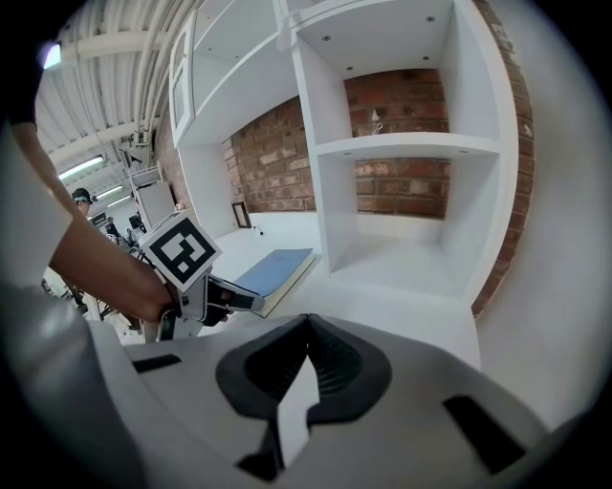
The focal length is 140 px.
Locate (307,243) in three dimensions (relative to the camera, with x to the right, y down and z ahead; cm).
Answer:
(-0.3, -0.6, 50.0)

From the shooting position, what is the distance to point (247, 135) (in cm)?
61.6

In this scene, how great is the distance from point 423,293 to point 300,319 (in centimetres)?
25.4

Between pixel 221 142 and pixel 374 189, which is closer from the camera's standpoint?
pixel 374 189

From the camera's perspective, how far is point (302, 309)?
260mm

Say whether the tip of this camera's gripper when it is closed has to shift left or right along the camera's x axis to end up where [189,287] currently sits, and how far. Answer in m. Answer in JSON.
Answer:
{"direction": "left", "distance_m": 0.113}

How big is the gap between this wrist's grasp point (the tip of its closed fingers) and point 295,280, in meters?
0.23

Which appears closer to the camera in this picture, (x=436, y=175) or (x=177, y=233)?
(x=177, y=233)

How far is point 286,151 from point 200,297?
62.3 centimetres

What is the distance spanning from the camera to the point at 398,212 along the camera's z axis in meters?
0.44

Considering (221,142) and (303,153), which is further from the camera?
(221,142)

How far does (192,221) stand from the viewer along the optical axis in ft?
0.45

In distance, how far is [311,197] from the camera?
0.60 metres

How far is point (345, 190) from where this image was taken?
33.6 cm

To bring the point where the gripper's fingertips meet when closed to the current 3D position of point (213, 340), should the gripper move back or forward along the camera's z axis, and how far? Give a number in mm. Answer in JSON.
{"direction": "back", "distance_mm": 46}

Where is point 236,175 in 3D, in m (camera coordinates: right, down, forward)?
(-0.448, -0.436, 0.801)

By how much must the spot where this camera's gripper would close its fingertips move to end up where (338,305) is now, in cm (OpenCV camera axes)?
(6.2, 6.0, 15.1)

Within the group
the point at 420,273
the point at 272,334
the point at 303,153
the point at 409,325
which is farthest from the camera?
the point at 303,153

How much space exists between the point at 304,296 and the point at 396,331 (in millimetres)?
181

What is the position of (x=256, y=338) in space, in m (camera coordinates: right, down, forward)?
(-0.028, 0.050, 0.068)

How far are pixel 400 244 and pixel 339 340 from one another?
15.24 inches

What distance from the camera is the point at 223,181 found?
71.5 centimetres

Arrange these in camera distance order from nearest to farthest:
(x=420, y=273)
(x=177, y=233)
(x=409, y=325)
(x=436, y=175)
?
(x=177, y=233) → (x=409, y=325) → (x=420, y=273) → (x=436, y=175)

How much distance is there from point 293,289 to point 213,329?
0.19 meters

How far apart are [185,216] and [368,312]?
30.2 centimetres

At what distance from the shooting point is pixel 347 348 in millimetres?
63

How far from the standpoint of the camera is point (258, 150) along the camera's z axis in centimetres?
62.7
